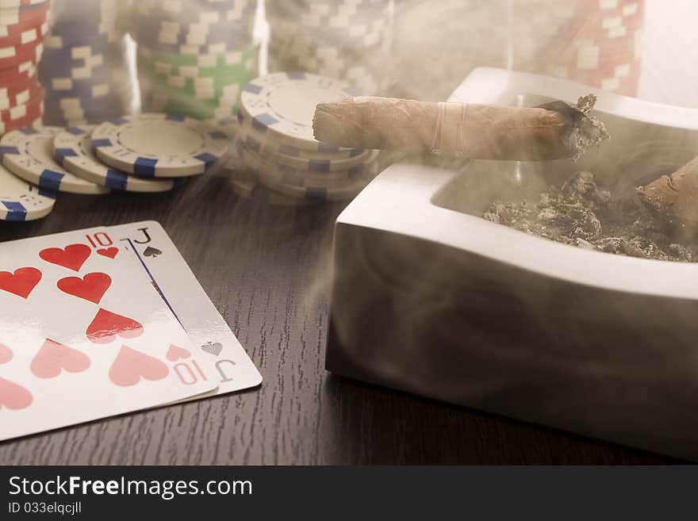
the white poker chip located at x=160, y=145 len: 1.7 in.
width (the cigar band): 0.3 in.
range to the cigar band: 12.8 in.
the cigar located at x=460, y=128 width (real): 0.5 in.
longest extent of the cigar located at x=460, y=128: 2.9 in.
